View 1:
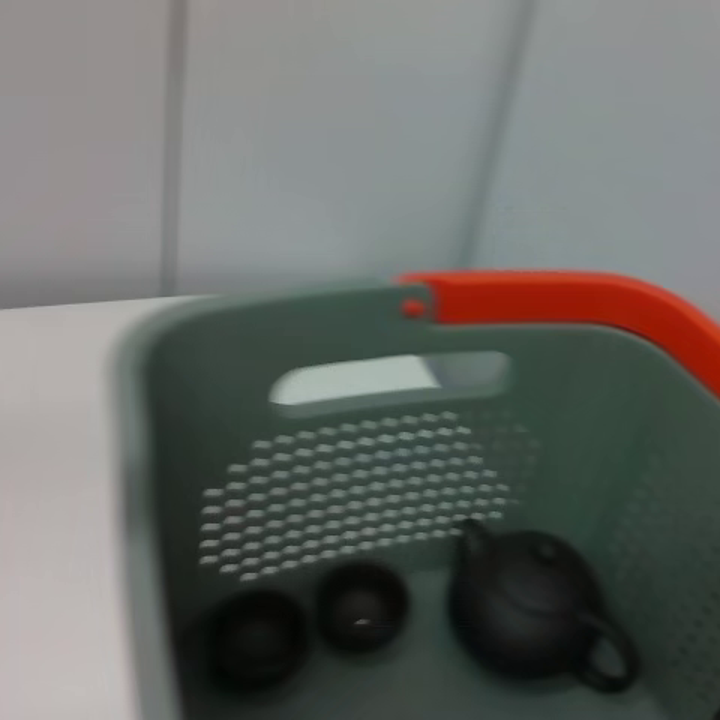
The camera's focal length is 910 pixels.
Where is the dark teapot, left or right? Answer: right
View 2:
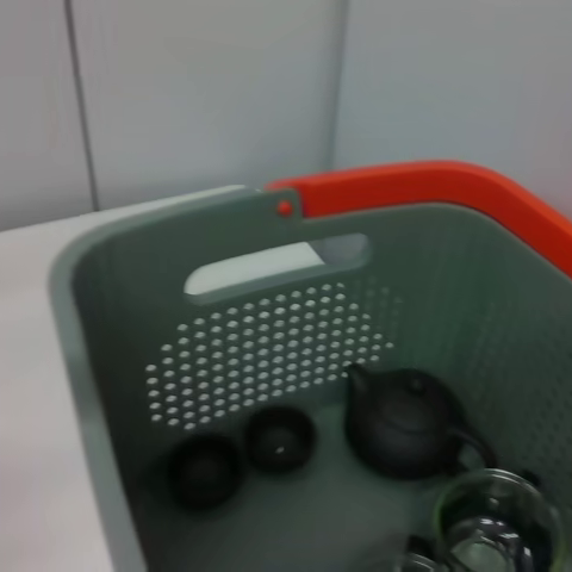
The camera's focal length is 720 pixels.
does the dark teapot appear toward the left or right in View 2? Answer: right
